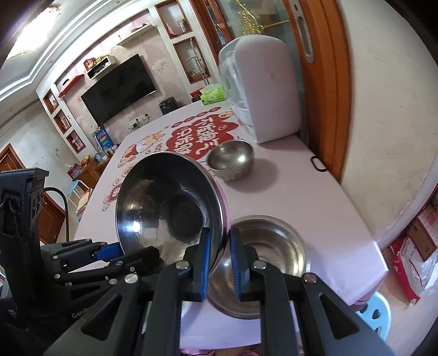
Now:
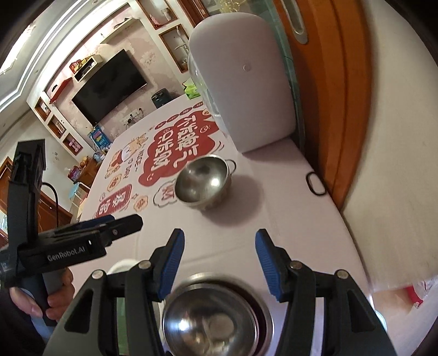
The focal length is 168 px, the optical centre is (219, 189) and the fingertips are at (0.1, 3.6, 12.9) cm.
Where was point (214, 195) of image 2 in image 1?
[243, 166]
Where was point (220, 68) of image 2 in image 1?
[254, 74]
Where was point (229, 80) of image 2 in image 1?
[259, 84]
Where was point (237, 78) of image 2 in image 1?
[264, 83]
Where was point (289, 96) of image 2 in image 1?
[298, 101]
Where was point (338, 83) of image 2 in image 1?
[332, 95]
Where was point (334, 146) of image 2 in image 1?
[330, 139]
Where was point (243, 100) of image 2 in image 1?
[266, 100]
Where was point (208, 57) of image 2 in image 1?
[247, 65]
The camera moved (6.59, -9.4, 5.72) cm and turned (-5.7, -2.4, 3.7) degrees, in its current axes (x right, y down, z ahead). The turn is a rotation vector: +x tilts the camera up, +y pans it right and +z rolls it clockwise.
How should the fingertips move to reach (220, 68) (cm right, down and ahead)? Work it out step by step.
Same point in image 1: (254, 74)
Lens distortion: too large to triangulate
Depth by eye: about 20.2 cm
Right of the camera: about 0.1 cm
Down from the camera: about -17.9 cm
Offset = (right, down, depth) - fingertips = (0.1, -17.9, 20.2) - (0.1, 3.6, 12.9) = (0.0, -21.5, 7.3) cm
Between the fingers? no
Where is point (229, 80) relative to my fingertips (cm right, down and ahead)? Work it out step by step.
Same point in image 1: (259, 84)
Lens distortion: too large to triangulate
Depth by eye: about 21.8 cm
Right of the camera: about 1.5 cm
Down from the camera: about -16.7 cm
Offset = (right, down, depth) - fingertips = (1.5, -16.7, 21.8) - (0.1, 3.6, 12.9) = (1.4, -20.3, 8.9) cm
Between the fingers? no
